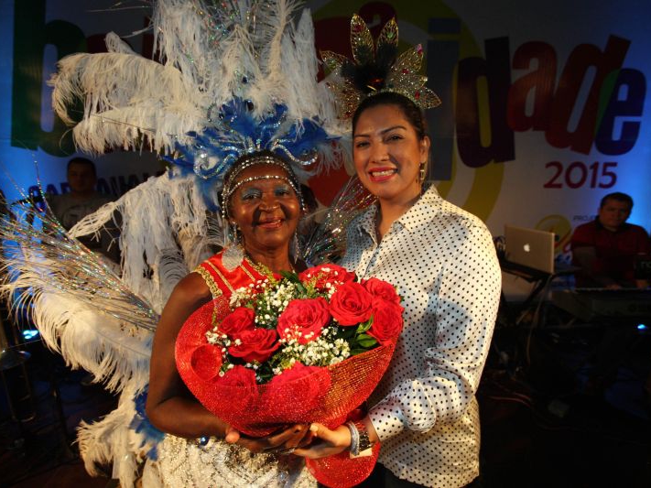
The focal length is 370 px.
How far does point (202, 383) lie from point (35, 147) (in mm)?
6236

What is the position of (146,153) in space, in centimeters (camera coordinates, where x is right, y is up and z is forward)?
(-274, 139, 562)

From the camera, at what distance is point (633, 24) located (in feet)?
19.3

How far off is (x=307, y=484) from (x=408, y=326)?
83cm

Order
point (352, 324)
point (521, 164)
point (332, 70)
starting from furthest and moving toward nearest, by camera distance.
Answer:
1. point (521, 164)
2. point (332, 70)
3. point (352, 324)

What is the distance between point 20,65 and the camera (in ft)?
16.9

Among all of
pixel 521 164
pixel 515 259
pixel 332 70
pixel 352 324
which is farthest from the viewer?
pixel 521 164

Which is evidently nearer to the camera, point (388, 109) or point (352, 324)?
point (352, 324)

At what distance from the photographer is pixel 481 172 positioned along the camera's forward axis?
6134 millimetres

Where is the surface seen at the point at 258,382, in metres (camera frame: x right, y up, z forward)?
(-0.20, -0.40, 1.08)

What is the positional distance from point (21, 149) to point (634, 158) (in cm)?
960

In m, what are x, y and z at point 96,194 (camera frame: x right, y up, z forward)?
(-3.06, 0.66, 4.85)

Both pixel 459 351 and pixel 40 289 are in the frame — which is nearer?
pixel 459 351

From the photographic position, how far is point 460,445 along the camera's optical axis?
5.12 feet

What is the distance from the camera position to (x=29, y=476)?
296cm

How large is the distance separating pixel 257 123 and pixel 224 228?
577 mm

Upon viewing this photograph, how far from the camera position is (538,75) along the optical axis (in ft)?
19.5

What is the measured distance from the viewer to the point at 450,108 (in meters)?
5.99

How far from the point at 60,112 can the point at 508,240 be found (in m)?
4.77

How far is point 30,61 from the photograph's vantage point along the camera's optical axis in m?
5.15

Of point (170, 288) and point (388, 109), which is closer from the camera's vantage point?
point (388, 109)

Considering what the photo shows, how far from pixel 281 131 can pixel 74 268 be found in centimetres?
122

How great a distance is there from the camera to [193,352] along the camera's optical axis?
1.14 metres
